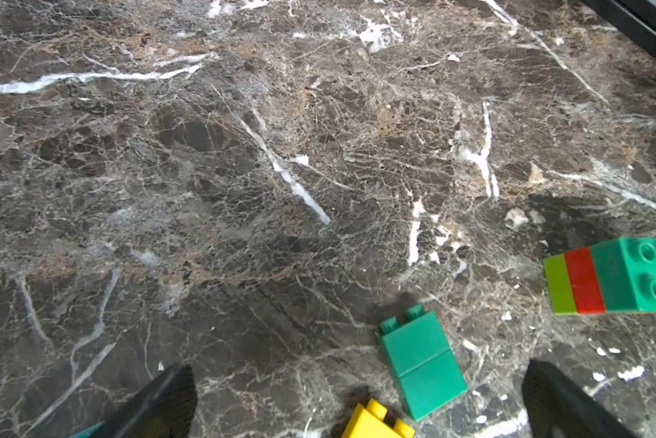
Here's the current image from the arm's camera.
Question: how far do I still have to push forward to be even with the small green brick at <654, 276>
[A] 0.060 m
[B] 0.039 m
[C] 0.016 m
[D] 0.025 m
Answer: A

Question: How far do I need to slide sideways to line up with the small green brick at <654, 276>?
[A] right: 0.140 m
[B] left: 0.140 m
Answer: A

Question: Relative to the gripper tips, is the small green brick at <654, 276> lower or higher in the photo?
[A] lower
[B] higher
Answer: B

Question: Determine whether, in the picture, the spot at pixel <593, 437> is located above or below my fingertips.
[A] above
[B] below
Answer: B

